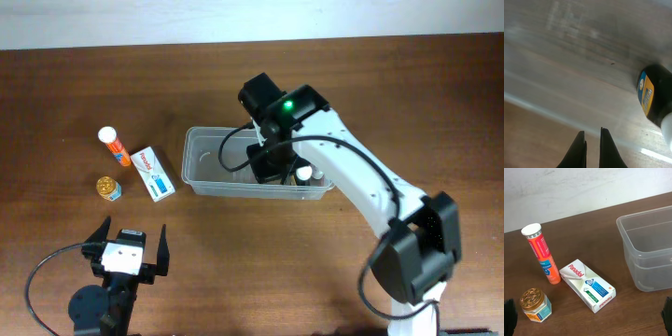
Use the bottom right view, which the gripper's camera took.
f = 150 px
### hmm, the little gold-lidded jar located at (535, 304)... left of my hand or right?
1. left
2. right
1

### Sideways adjustment for the slim orange tube located at (543, 258)?
1. left by 9.1 cm
2. right by 9.1 cm
1

### sideways offset the small white box located at (587, 285) vs gripper
[cm]
left by 0.7 cm

### How far forward until the jaws are level with the slim orange tube located at (543, 258)?
1. 18.3 cm
2. 28.5 cm
3. 44.5 cm
1

